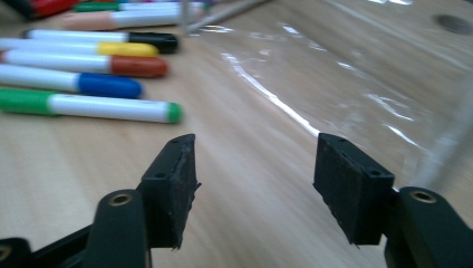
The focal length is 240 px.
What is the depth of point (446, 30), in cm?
29.5
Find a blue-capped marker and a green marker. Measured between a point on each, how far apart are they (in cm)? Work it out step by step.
Blue-capped marker: pixel (89, 84), depth ≈ 18.5 cm
Green marker: pixel (49, 103), depth ≈ 17.4 cm
Gap across the image ≈ 2.8 cm
Depth gap = 18.5 - 17.4 = 1.1 cm
Distance = √(gap across the image² + depth gap²) = √(2.8² + 1.1²) = 3.0 cm
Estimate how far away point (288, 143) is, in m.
0.178
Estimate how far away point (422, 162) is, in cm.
17.6
